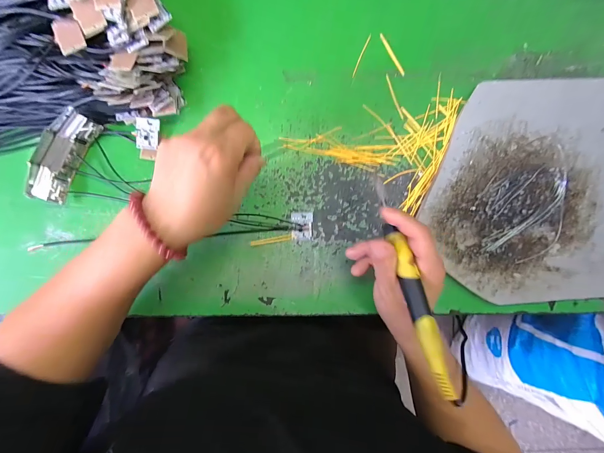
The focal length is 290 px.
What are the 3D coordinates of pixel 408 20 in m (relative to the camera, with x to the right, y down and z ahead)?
(0.126, -0.243, 0.341)

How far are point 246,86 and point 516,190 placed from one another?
33.5 cm

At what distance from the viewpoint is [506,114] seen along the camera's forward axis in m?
0.335

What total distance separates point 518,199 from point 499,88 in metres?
0.131

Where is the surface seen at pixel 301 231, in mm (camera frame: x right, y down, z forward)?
(-1, 6, 332)

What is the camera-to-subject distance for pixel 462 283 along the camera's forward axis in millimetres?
328

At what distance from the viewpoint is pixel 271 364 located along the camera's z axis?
13.98 inches

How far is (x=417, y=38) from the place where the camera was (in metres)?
0.342

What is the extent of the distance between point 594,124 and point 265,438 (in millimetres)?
527

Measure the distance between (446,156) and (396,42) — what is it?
0.149 metres

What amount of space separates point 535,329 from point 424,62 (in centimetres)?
63.5

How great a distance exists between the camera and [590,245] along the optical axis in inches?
13.19

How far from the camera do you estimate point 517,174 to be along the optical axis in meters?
0.332

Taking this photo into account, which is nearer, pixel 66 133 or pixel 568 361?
pixel 66 133

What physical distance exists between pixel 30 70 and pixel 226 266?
281mm

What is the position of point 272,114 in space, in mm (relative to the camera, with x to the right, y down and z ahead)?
(-34, -130, 335)

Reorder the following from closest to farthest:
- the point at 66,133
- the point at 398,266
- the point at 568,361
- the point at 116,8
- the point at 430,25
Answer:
1. the point at 398,266
2. the point at 116,8
3. the point at 66,133
4. the point at 430,25
5. the point at 568,361

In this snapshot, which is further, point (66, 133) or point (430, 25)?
point (430, 25)

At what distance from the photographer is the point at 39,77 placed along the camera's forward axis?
0.976 feet

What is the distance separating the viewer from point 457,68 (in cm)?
34.6

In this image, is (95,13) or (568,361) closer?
(95,13)

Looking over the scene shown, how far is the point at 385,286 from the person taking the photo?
0.263 metres

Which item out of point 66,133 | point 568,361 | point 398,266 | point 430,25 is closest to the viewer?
point 398,266
